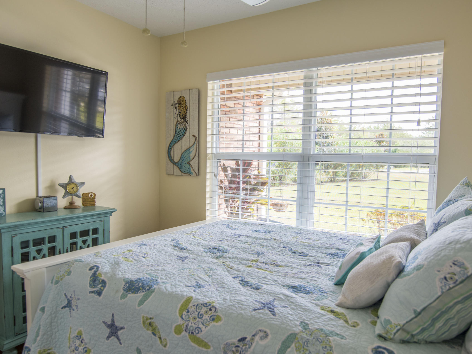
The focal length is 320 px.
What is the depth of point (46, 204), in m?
2.216
